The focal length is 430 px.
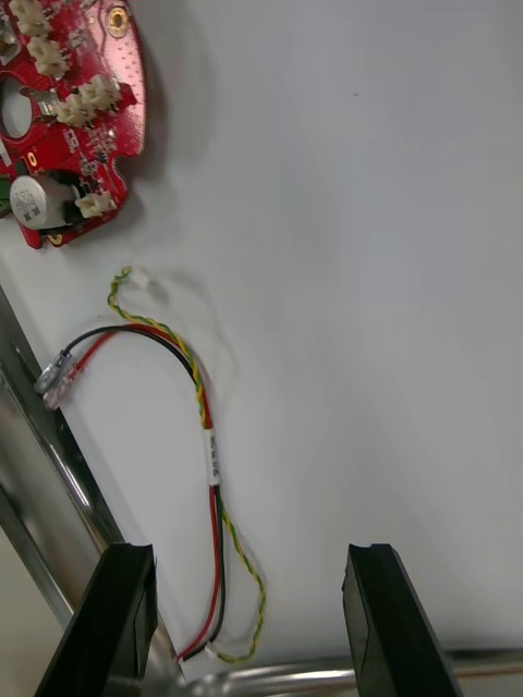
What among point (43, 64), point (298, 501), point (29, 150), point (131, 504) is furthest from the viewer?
point (131, 504)

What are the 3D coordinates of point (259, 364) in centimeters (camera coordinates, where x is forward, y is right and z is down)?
(15.3, 0.3, 0.6)

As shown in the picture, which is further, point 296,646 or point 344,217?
point 296,646

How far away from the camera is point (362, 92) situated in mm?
123

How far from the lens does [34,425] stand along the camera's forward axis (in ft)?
0.580

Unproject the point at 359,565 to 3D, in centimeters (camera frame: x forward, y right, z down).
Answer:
(9.2, 2.3, 4.7)

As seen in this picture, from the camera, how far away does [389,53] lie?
118mm

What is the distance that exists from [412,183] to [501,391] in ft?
0.235

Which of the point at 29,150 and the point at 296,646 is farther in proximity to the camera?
the point at 296,646

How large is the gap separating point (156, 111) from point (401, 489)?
0.154 metres

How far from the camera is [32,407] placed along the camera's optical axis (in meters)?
0.177

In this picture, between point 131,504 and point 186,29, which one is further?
point 131,504

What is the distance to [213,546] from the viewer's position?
0.181 m

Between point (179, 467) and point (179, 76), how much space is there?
139 millimetres

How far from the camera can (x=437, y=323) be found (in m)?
0.136

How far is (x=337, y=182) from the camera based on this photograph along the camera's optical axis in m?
0.131

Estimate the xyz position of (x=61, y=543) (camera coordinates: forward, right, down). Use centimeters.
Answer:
(17.4, -7.8, 8.0)

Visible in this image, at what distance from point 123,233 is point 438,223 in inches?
4.09

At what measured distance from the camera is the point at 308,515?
0.166 metres

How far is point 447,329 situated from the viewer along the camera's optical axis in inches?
5.34

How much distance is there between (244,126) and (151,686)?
23.0 cm

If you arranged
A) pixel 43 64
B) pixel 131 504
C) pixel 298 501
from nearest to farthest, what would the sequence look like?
pixel 43 64, pixel 298 501, pixel 131 504

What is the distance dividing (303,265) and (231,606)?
5.94 inches
